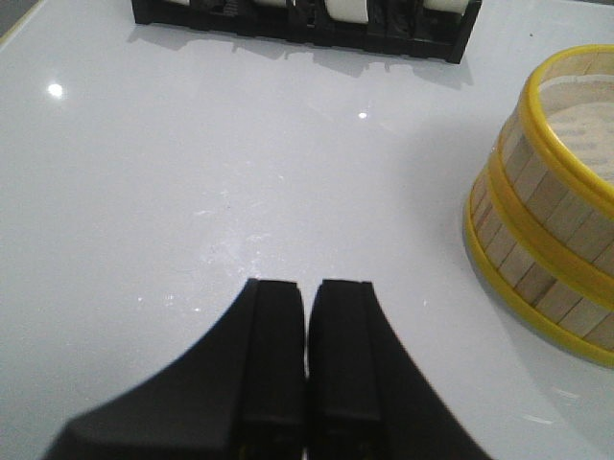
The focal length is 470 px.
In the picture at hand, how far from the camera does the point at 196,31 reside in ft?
1.905

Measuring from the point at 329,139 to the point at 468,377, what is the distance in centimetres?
25.2

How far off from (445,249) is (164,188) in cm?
24.3

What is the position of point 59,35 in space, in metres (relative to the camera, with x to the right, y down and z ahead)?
(-0.286, -0.199, 0.545)

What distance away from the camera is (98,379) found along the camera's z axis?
0.295 metres

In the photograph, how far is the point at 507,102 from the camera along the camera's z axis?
0.542 meters

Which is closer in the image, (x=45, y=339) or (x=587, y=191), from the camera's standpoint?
(x=587, y=191)

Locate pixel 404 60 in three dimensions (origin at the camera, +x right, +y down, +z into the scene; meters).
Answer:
(0.119, -0.182, 0.581)

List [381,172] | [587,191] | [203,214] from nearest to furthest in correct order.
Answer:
[587,191]
[203,214]
[381,172]

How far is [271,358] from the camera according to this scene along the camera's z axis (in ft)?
0.275

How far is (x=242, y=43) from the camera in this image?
1.878ft

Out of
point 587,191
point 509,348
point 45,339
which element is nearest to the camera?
point 587,191

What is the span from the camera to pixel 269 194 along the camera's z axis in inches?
16.25

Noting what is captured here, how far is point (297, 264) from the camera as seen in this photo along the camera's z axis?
1.203 feet

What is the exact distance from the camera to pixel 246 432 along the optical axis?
7.2 cm

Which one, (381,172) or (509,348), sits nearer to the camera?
(509,348)

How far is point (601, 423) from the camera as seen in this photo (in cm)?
30.6

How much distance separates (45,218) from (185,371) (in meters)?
0.351

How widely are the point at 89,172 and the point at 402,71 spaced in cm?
36.4

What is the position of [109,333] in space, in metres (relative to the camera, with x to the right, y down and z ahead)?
(-0.132, 0.083, 0.316)

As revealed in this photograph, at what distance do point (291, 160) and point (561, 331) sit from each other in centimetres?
25.9

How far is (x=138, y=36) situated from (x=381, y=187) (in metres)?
0.348

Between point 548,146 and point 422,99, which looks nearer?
point 548,146
